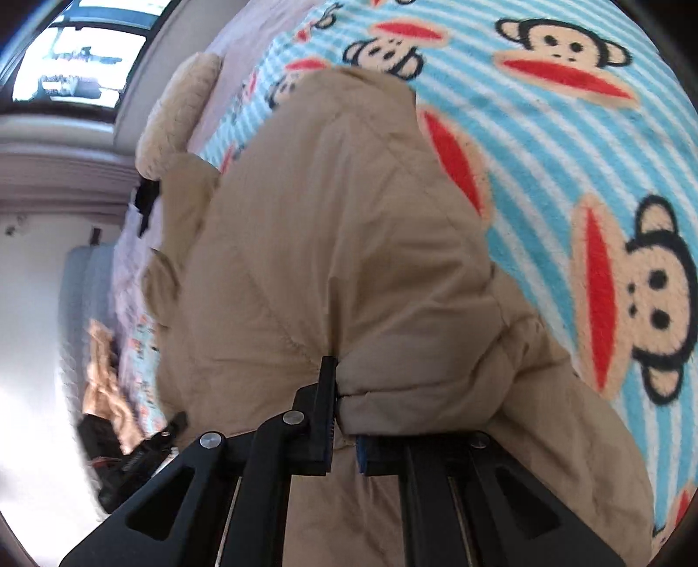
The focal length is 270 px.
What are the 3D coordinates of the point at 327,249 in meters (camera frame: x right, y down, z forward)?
(-0.005, -0.018, 0.100)

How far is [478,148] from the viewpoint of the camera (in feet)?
0.332

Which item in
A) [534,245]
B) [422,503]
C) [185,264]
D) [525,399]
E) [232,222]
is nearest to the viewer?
[422,503]

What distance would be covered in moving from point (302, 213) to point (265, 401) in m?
0.101

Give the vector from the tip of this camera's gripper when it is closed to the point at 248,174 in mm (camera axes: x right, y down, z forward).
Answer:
(-62, -118, 26)

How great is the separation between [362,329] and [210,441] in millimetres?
62

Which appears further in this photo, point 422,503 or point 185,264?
point 185,264

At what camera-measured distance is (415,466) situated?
0.186ft

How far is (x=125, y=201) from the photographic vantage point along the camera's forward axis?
4.956ft

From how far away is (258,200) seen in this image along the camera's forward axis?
139mm

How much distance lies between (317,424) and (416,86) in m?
0.178

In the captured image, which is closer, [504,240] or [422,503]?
[422,503]

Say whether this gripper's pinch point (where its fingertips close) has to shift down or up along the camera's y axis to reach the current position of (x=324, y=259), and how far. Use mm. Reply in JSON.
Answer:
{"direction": "up", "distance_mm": 51}

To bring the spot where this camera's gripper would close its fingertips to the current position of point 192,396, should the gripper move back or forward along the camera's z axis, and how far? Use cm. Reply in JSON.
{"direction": "forward", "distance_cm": 7.9}

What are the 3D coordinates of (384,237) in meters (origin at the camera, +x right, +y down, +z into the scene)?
(0.013, -0.019, 0.082)

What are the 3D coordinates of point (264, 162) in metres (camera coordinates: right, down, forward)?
(-0.046, -0.081, 0.141)

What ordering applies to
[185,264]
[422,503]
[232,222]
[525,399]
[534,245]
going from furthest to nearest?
[185,264]
[232,222]
[534,245]
[525,399]
[422,503]

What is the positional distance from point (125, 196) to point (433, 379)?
92.30 inches

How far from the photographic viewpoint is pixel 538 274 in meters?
0.087

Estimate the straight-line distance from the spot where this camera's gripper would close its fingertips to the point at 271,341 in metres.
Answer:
0.040

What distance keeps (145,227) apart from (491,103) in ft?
3.309

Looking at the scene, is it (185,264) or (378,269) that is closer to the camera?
(378,269)

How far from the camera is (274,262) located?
0.414 feet

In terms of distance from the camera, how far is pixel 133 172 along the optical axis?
4.233 ft

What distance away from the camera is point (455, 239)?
73 mm

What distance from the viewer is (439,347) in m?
0.067
